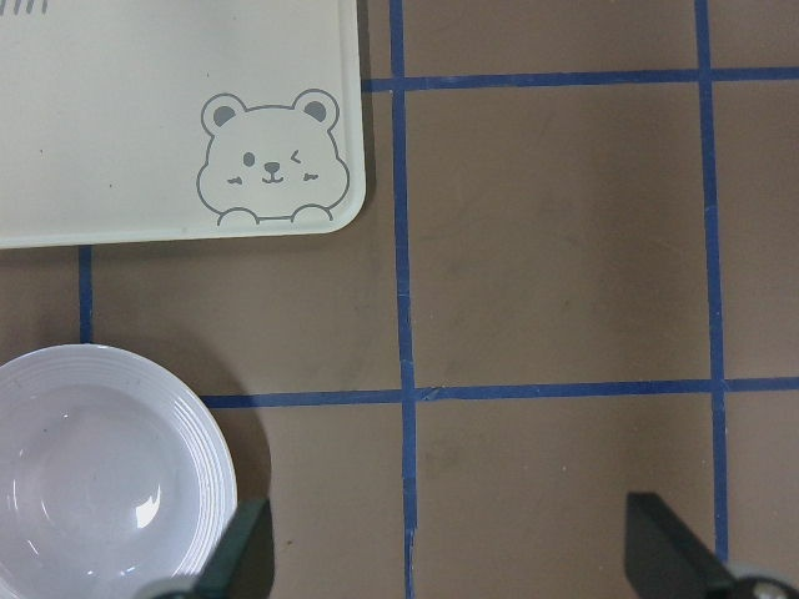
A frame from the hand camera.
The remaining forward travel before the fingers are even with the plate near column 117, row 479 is 0.27 m.
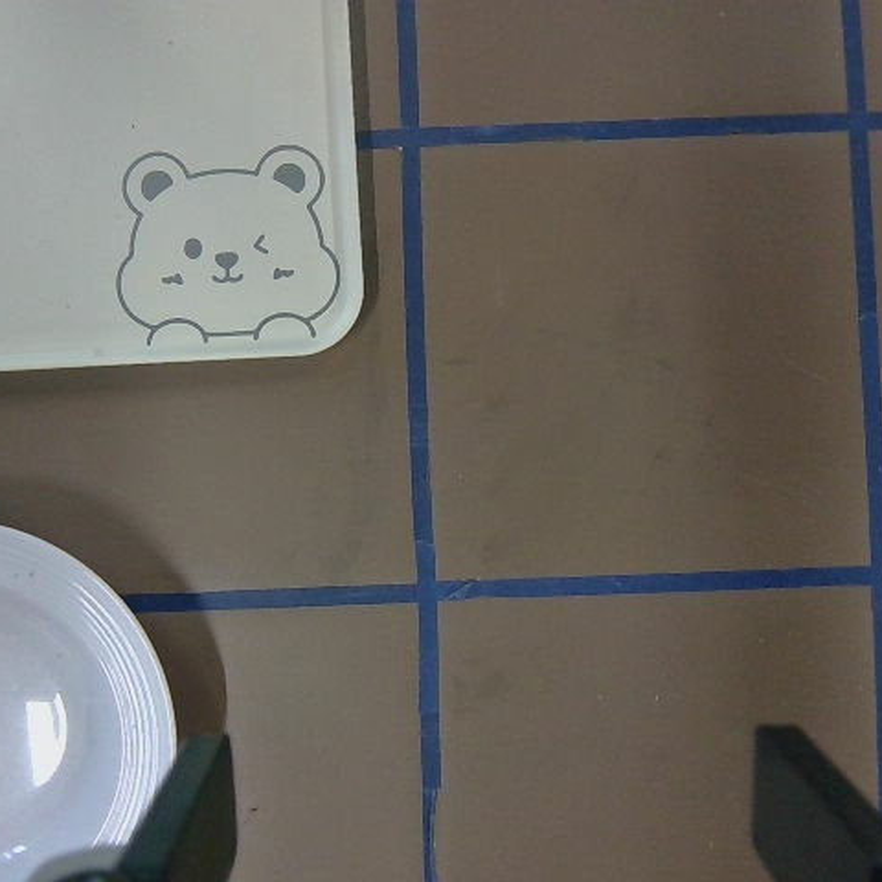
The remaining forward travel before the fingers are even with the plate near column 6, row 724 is 0.27 m.
